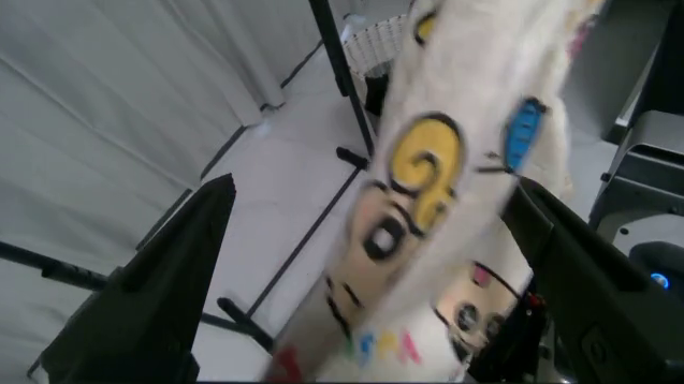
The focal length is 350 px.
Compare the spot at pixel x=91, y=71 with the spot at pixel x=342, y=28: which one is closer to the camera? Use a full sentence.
Looking at the spot at pixel x=91, y=71 and the spot at pixel x=342, y=28, what sits nearer the lens is the spot at pixel x=91, y=71.
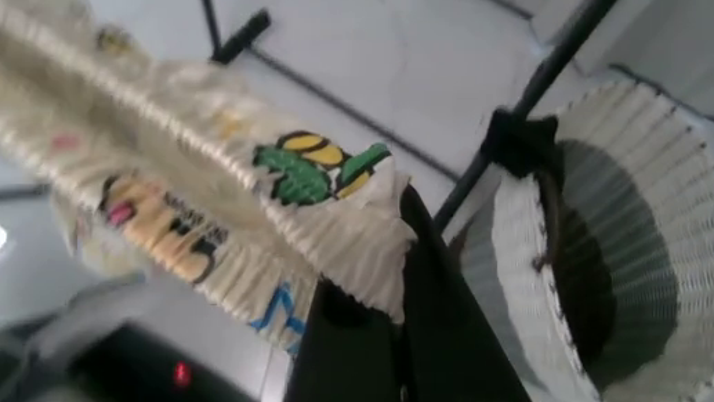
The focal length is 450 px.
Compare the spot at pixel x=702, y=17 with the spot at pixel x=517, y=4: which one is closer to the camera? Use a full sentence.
Looking at the spot at pixel x=702, y=17 and the spot at pixel x=517, y=4, what sits nearer the lens is the spot at pixel x=702, y=17.
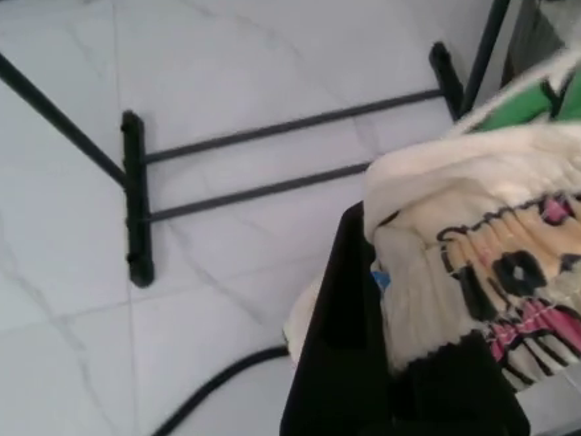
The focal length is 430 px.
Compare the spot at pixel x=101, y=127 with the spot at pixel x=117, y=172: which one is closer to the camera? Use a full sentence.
Looking at the spot at pixel x=101, y=127 and the spot at pixel x=117, y=172, what sits nearer the lens is the spot at pixel x=117, y=172.
